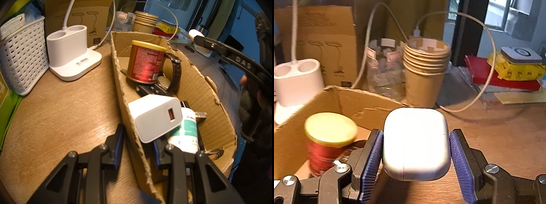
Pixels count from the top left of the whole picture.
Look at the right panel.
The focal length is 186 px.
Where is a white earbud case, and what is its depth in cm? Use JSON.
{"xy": [416, 142], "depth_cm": 10.9}
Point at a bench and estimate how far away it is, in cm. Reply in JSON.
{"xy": [533, 149], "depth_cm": 25.4}
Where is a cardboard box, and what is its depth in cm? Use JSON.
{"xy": [278, 143], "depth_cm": 15.9}
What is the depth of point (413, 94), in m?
0.305
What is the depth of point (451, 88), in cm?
39.2
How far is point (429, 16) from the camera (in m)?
0.395
